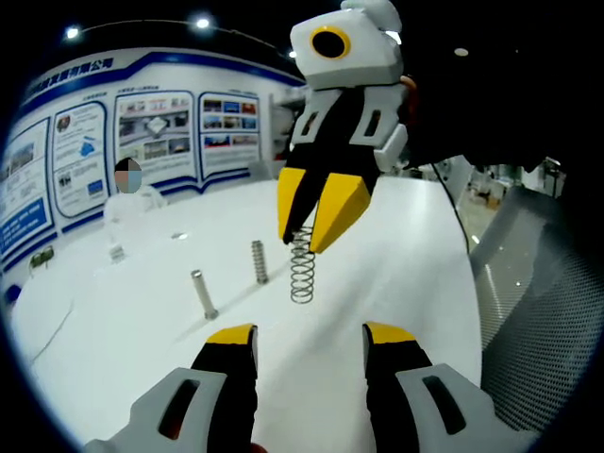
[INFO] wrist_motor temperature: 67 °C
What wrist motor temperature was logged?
67 °C
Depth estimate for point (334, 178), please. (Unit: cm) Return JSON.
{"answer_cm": 10.6}
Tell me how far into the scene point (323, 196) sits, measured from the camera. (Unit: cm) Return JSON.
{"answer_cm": 10.8}
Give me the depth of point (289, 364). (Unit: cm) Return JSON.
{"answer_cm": 14.1}
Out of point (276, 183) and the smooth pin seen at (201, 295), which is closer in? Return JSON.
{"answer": "smooth pin seen at (201, 295)"}
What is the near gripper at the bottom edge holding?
Nothing
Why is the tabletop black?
The tabletop is actually white, not black.
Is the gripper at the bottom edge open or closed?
It is open, with a wide gap between its fingers.
